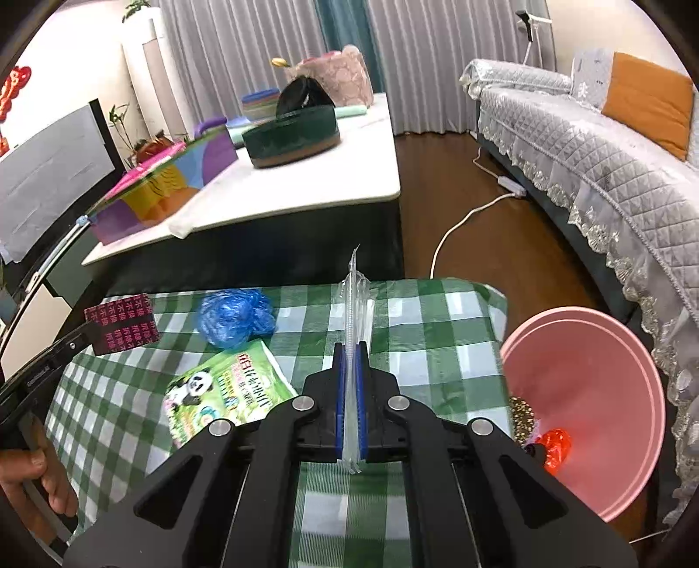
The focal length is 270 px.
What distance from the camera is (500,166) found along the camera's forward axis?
44.72 inches

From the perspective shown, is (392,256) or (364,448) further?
(392,256)

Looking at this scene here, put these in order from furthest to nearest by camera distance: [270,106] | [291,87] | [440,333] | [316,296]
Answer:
[270,106], [291,87], [316,296], [440,333]

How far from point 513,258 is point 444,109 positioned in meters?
1.54

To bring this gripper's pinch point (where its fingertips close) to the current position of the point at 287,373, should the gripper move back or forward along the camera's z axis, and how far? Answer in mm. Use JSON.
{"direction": "forward", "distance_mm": 97}

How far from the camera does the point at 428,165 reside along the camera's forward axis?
1.28 meters

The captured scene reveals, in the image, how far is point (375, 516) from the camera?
5.09 inches

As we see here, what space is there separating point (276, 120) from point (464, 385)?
453mm

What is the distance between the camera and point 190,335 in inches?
11.12

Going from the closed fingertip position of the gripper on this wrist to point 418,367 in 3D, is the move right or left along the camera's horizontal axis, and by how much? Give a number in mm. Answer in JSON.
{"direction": "right", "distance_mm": 55}

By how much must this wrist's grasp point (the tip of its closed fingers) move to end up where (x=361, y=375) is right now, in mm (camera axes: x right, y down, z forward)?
(3, -4, -33)

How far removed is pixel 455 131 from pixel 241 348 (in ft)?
6.99

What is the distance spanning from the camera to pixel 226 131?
40.2 cm

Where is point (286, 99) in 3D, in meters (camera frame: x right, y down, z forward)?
(-0.155, -0.461, 0.532)

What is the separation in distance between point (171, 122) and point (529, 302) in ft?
7.31

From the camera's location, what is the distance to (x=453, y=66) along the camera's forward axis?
1.31m

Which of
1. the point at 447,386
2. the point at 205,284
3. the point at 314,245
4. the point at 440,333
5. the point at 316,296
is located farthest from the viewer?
the point at 205,284

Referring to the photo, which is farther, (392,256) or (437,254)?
(437,254)

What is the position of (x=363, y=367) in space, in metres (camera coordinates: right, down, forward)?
(0.006, 0.031, 0.101)

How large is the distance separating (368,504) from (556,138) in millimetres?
928

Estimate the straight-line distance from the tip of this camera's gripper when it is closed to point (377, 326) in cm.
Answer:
11.7

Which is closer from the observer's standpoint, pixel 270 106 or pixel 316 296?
pixel 316 296

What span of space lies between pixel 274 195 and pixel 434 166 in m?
1.26

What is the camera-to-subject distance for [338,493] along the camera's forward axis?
0.480 feet

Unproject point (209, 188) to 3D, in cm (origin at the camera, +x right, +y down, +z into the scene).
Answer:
(-21.1, -14.8, 34.8)

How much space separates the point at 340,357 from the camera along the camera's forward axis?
0.359ft

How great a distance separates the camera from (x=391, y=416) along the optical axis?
0.245ft
